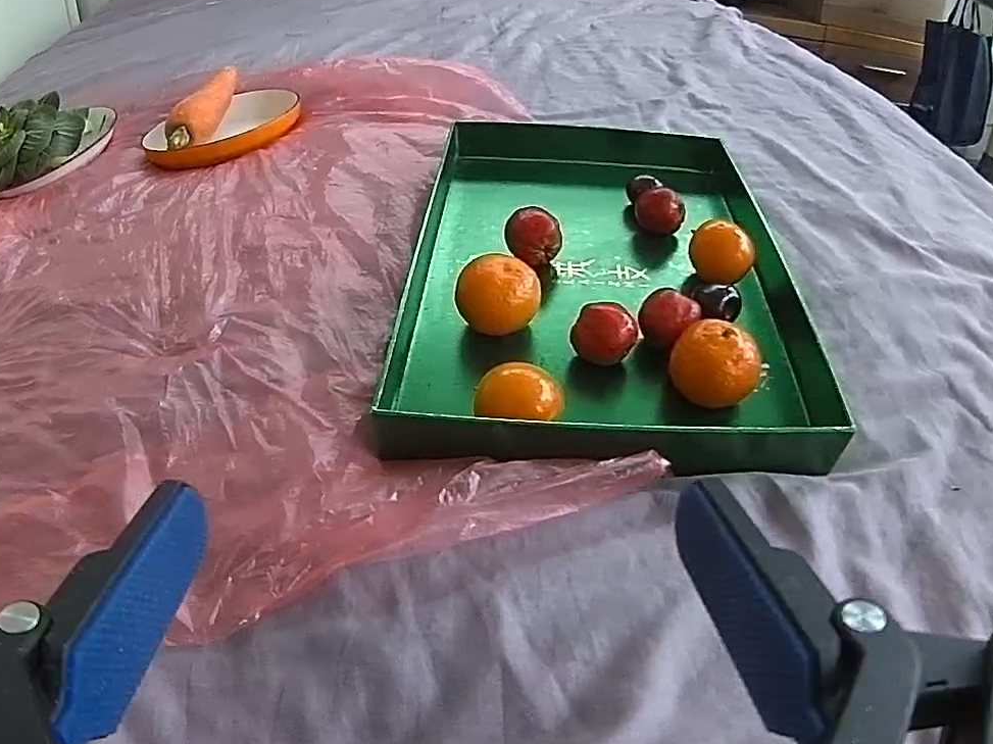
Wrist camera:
With the dark purple fruit @ (723,304) as reference, camera depth of the carrot: farther.
Pushing the orange @ (496,291) to the green tray @ (490,166) moves it, in depth from the camera, farther
The dark purple fruit @ (723,304) lies, in relation to the carrot, on the right side of it in the image.
In image terms, the vertical direction the orange @ (496,291) must move to reach the carrot is up.
